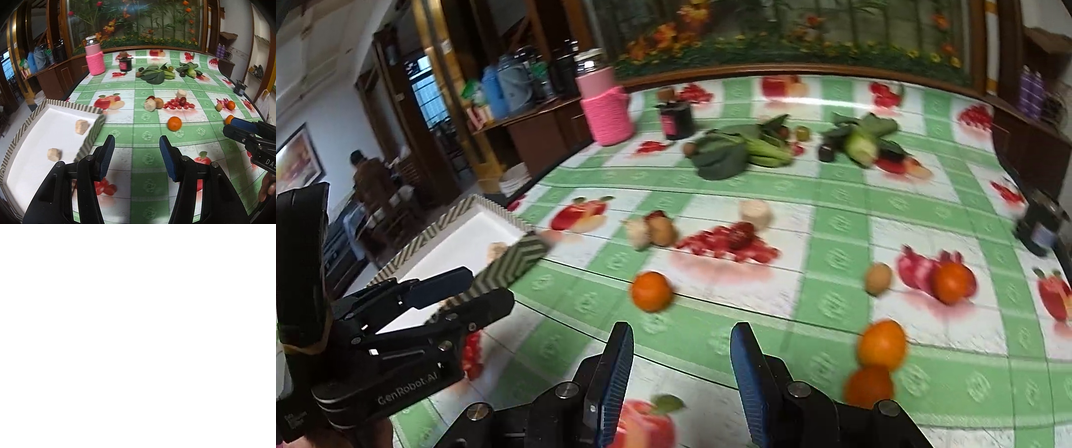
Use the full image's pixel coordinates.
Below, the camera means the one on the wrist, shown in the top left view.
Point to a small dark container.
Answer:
[240, 88]

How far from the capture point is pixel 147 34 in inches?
40.62

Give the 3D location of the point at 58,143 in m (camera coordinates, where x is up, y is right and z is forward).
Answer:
(-0.069, -0.175, 0.182)

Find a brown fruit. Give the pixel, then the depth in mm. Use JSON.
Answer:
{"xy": [158, 103], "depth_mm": 255}

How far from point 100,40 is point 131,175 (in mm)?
1357

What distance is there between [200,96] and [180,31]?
50.61 inches

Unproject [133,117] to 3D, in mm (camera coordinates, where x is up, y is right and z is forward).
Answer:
(-12, -6, 249)

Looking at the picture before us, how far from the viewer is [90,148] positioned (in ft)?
0.60

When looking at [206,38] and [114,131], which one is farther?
[206,38]

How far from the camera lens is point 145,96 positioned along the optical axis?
308 millimetres

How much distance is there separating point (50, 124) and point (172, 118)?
1.014ft

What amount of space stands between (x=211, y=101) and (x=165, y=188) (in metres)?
0.30

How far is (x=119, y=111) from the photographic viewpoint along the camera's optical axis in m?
0.27

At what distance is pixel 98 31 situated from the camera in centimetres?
92.5

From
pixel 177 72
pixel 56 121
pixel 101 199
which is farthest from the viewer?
pixel 177 72

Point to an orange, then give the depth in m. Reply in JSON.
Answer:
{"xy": [174, 123], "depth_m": 0.205}

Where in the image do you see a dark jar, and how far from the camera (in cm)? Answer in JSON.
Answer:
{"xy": [125, 64], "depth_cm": 43.1}

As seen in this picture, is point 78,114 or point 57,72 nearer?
point 78,114

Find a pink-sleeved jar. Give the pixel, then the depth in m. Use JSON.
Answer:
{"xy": [95, 58], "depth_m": 0.392}

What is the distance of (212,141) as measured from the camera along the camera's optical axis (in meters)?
0.19

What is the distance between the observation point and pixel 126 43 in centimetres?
109.5

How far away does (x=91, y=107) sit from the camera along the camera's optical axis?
0.22 metres
